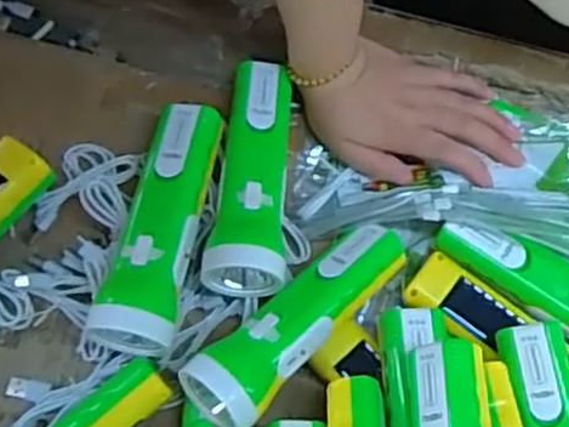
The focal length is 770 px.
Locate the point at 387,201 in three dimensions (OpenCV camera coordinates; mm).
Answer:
(73, -8, 543)

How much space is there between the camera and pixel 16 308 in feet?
1.743

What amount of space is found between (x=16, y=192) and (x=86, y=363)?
12.4cm

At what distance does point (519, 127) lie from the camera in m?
0.553

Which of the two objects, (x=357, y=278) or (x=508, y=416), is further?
(x=357, y=278)

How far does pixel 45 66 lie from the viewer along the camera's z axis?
0.596m

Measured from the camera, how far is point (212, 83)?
0.605m

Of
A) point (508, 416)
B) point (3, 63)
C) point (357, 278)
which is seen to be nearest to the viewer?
point (508, 416)

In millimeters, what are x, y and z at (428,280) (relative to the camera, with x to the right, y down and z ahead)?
(100, 47, 529)

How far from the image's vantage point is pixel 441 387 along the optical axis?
0.435m

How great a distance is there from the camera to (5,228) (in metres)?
0.543

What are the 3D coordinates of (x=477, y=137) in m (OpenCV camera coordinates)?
(0.139, -0.055, 0.545)

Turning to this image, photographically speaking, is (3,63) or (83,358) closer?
(83,358)

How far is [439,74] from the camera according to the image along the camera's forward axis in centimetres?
57.1

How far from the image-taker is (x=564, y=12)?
53.4cm

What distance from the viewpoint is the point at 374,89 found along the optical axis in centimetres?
55.8

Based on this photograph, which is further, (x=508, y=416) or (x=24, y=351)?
(x=24, y=351)

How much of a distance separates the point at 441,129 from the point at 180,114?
0.185 m

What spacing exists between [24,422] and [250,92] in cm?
26.9

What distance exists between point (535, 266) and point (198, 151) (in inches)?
9.69

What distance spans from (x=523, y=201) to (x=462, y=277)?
0.068m

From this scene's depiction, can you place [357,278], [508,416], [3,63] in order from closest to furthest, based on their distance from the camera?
[508,416], [357,278], [3,63]

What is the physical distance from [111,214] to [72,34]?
0.161m
